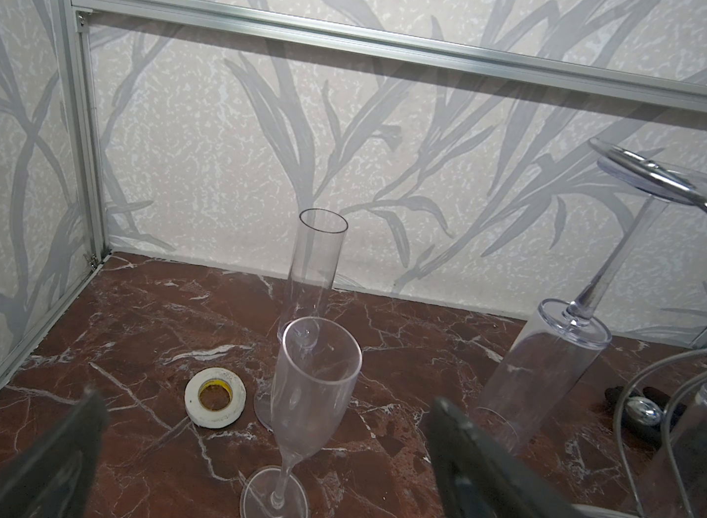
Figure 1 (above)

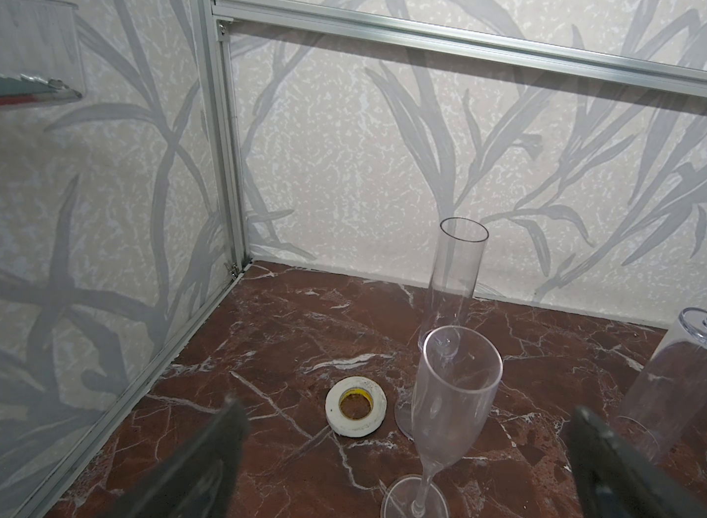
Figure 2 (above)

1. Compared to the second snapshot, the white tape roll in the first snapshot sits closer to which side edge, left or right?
left
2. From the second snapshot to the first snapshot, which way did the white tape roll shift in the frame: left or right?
left
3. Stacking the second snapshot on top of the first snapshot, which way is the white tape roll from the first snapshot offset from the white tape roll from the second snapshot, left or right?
left
